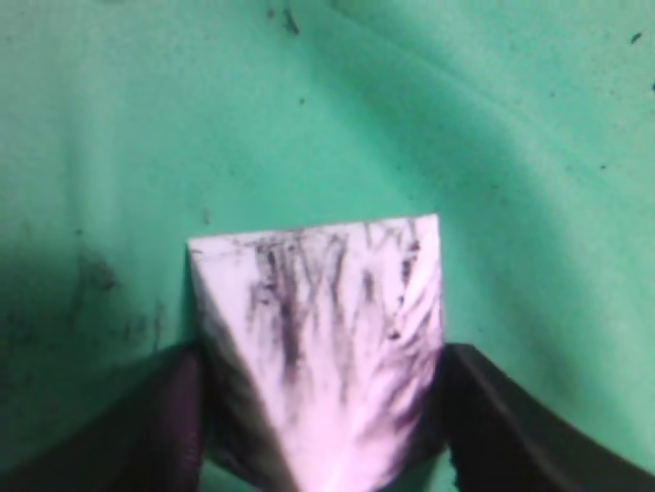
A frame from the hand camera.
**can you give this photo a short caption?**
a pale, black-streaked block between dark gripper fingers, with a speckled green surface behind it.

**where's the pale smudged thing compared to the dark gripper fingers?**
it's between the two dark fingers, near the bottom of the view.

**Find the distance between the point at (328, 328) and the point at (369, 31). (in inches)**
Roughly 2.7 inches in a straight line.

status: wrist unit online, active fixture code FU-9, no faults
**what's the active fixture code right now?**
the active fixture code is FU-9.

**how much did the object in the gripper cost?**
i can't tell what it cost from a photo.

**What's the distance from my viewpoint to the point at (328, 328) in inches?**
The point at (328, 328) sits about 4.1 inches away.

